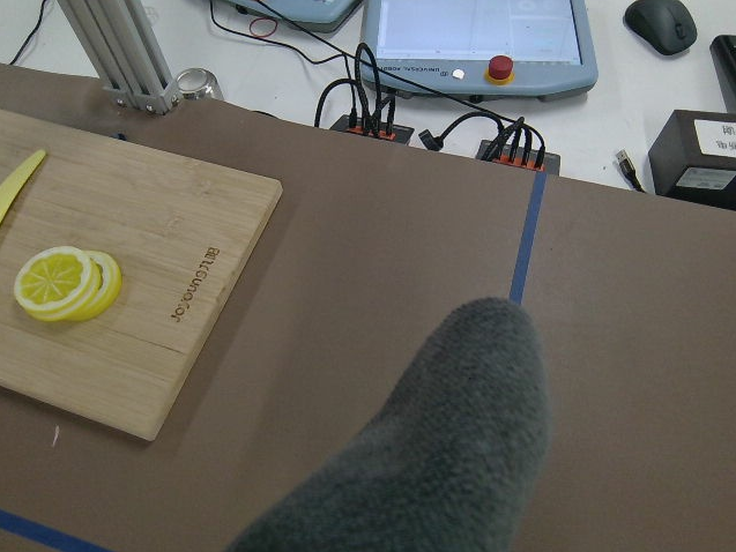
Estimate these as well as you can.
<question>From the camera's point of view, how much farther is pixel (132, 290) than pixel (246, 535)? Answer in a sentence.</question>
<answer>The range offset of pixel (132, 290) beyond pixel (246, 535) is 0.299 m.</answer>
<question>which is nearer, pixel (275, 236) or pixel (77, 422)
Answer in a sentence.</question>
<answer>Looking at pixel (275, 236) and pixel (77, 422), what sits nearer the lens is pixel (77, 422).</answer>
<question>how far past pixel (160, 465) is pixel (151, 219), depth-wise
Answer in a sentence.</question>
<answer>The camera's distance to pixel (151, 219) is greater than its distance to pixel (160, 465) by 0.085 m.</answer>
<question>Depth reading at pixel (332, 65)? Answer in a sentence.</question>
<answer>In camera coordinates, pixel (332, 65) has a depth of 0.724 m.</answer>
